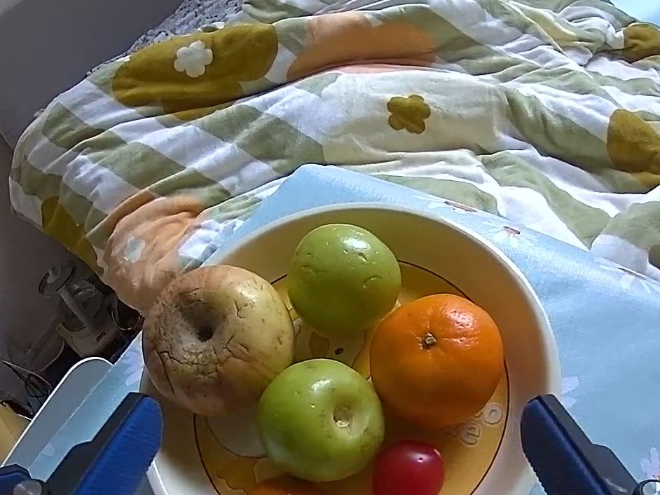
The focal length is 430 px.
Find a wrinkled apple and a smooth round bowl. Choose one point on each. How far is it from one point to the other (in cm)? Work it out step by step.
Wrinkled apple: at (217, 337), depth ≈ 17.6 cm
Smooth round bowl: at (536, 360), depth ≈ 17.2 cm
Difference across the image ≈ 13.8 cm
Depth difference = 17.6 - 17.2 = 0.4 cm
Straight-line distance = √(difference across the image² + depth difference²) = √(13.8² + 0.4²) = 13.8 cm
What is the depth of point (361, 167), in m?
0.609
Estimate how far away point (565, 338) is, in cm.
20.4
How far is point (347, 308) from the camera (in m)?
0.197
